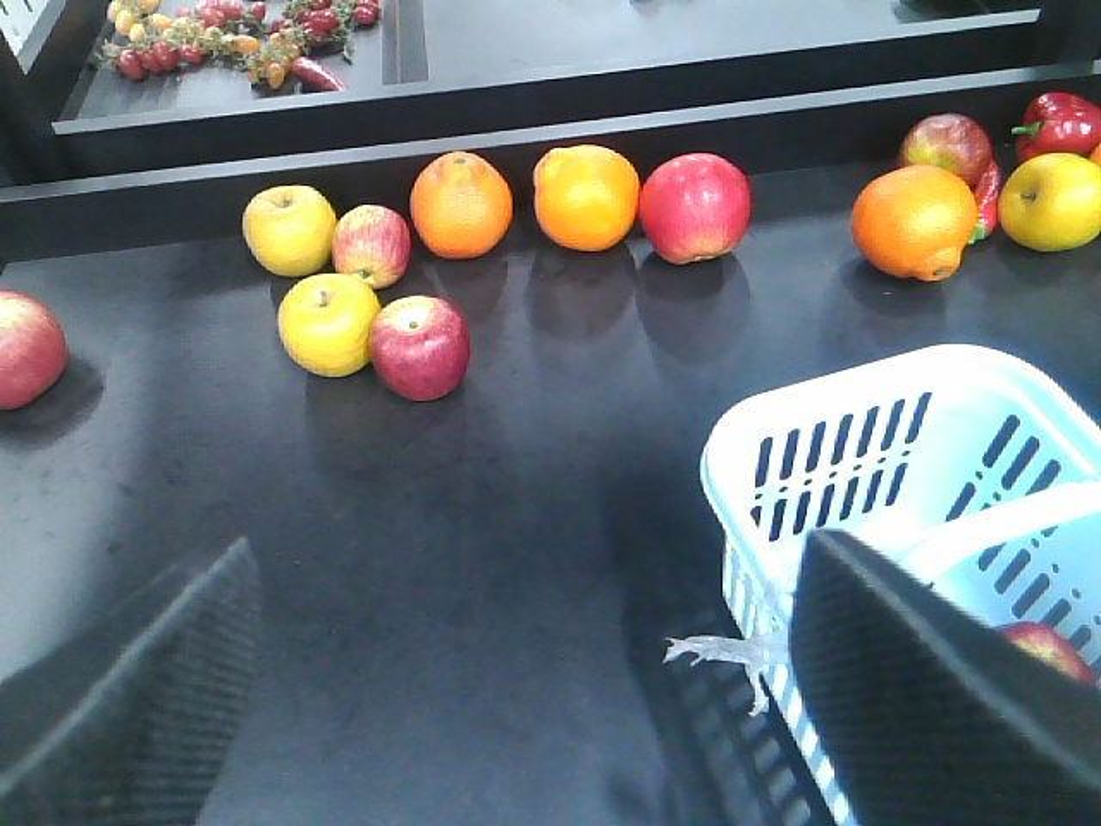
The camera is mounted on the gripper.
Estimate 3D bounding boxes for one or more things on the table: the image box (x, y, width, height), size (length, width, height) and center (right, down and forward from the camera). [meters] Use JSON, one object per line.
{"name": "yellow apple", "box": [277, 274, 103, 103], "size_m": [0.073, 0.060, 0.065], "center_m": [-0.171, -0.060, 0.667]}

